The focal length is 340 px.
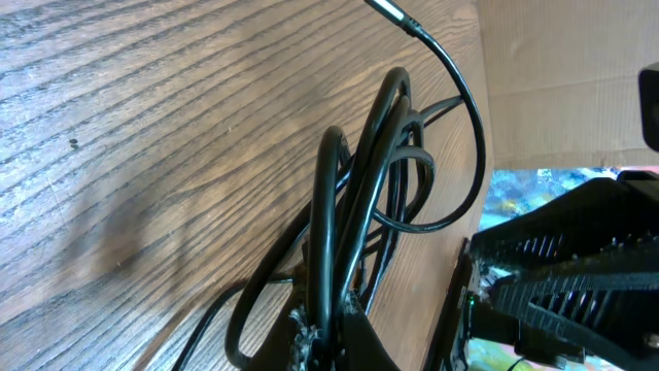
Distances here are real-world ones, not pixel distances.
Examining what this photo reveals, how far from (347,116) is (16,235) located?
0.727 feet

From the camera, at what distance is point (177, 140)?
6.10 inches

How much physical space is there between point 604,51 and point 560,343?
24.93 inches

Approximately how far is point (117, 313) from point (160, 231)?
1.41 inches

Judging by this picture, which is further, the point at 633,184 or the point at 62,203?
the point at 633,184

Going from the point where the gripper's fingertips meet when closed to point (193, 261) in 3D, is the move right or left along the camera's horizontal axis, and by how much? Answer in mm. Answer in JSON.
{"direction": "left", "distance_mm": 65}

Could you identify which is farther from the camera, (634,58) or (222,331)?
(634,58)

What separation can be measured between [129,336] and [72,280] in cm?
3.3

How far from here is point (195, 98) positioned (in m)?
0.163

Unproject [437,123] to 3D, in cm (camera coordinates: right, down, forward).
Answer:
(15.6, -9.2, 48.9)

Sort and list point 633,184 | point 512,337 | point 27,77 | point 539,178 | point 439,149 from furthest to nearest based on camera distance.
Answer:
point 539,178 → point 439,149 → point 512,337 → point 633,184 → point 27,77

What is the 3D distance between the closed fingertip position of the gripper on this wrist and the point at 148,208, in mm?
95

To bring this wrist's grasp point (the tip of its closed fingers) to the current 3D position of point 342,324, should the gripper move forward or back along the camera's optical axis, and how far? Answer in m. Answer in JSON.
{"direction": "back", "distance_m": 0.025}

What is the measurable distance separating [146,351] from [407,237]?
0.975ft

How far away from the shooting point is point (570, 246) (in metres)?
0.179

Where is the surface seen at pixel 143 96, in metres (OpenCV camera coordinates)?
(-0.080, -0.039, 0.142)

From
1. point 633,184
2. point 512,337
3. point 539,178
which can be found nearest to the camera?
point 633,184

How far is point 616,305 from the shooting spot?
0.145 m

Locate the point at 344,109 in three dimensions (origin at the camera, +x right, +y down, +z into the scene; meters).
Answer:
(0.012, -0.063, 0.277)

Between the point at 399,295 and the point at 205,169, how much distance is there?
271 mm

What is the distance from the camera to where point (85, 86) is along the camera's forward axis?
0.409 feet

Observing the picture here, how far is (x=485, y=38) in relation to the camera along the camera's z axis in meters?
0.777

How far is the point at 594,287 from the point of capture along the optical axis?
0.448 ft

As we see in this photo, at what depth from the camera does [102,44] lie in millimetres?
129

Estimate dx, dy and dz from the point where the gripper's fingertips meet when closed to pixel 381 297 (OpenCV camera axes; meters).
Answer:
(0.051, 0.075, 0.233)

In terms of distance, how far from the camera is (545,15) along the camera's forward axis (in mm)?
705

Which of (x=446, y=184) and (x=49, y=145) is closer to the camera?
(x=49, y=145)
